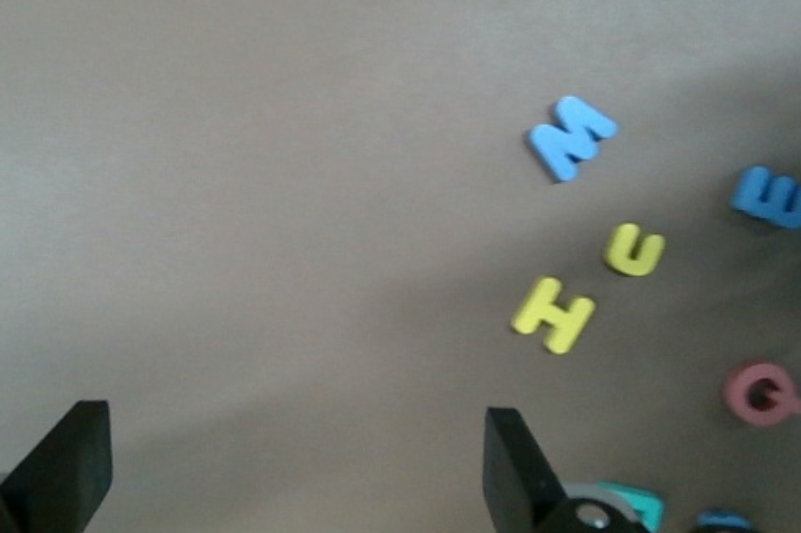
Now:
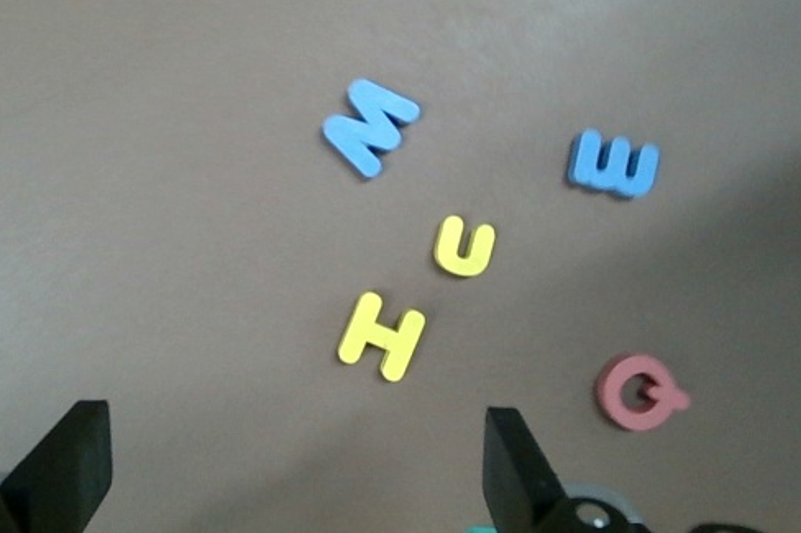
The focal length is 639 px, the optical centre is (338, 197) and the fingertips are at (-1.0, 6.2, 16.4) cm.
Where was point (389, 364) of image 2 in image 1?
[556, 339]
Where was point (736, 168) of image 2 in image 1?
out of view
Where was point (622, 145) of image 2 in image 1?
[786, 183]
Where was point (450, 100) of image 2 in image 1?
[642, 123]
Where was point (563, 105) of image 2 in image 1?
[740, 140]
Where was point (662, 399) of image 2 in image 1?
[782, 402]
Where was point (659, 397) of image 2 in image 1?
[779, 400]
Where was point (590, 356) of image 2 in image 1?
[725, 358]
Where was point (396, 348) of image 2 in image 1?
[565, 327]
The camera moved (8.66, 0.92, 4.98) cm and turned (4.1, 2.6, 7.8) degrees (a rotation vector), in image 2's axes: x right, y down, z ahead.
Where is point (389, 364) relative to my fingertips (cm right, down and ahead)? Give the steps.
Same point in image 1: (556, 339)
Lens distortion: small
With the camera's turn undone = (556, 339) rotated by (-4.1, -2.6, -7.8) degrees = (548, 356)
Parallax in x = 548 − 389 = 159 px
Pixels from centre = 548 − 338 = 210 px
Depth = (focal length × move right − pixels from centre × move ahead) / parallax = (639 × 8.66 − 210 × 4.98) / 159 = (5533.74 − 1045.8) / 159 = 4487.94 / 159 = 28.2 cm
Right of the camera = (x − centre x) × depth / focal length = (389 − 338) × 28.2 / 639 = 2.3 cm
Down from the camera = (y − centre y) × depth / focal length = (364 − 197) × 28.2 / 639 = 7.4 cm
From the fingertips = (right, down, depth) − fingertips = (2.3, 7.4, 28.2) − (-1.0, 6.2, 16.4) = (3.3, 1.2, 11.8) cm
Is that point where the fingertips would close? no
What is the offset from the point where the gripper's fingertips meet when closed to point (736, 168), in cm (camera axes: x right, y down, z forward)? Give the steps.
Same point in image 1: out of view, so can't triangulate
Estimated depth ≈ 29.3 cm
Right of the camera ≈ 18.5 cm
Down from the camera ≈ -1.4 cm
From the fingertips = (right, down, depth) − fingertips = (18.5, -1.4, 29.3) − (-1.0, 6.2, 16.4) = (19.5, -7.6, 12.9) cm
Is that point where the fingertips would close? no
